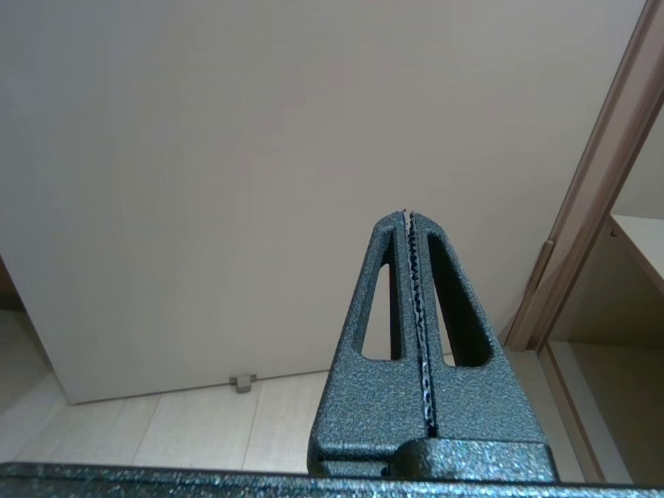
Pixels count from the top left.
Q: Estimate the camera's range to pixel x=171, y=404.
A: ~84.9 cm
Q: Estimate the camera's range to pixel x=574, y=160.
A: ~69.0 cm
Q: Estimate the camera's range to pixel x=200, y=222.
A: ~65.8 cm
